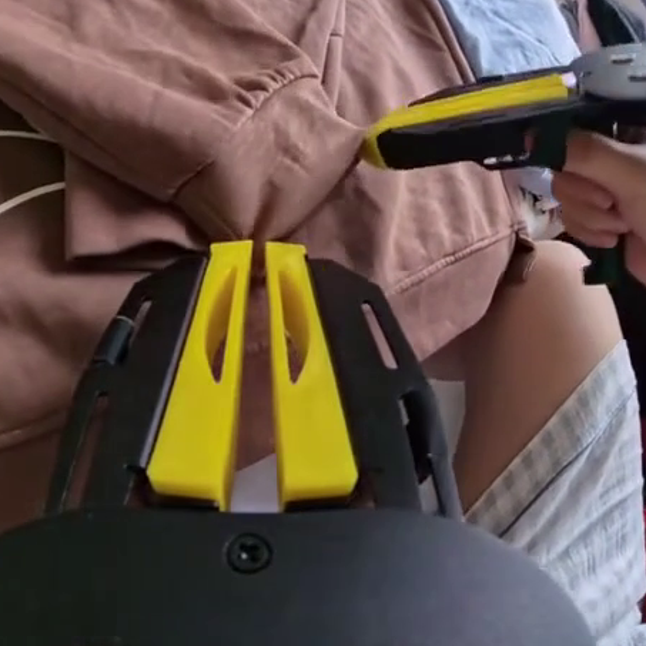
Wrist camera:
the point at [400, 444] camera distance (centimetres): 7.4
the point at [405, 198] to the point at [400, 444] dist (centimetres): 20.4
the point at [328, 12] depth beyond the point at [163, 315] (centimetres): 12.7
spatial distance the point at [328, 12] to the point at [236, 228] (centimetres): 18.3
